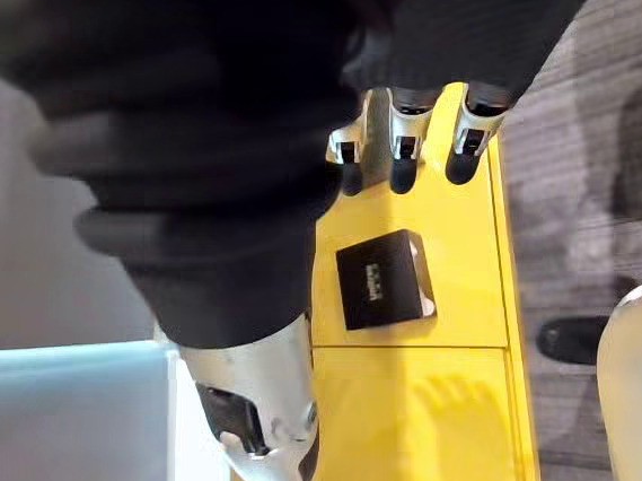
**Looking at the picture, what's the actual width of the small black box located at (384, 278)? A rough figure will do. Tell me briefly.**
The small black box located at (384, 278) is roughly 11 centimetres across.

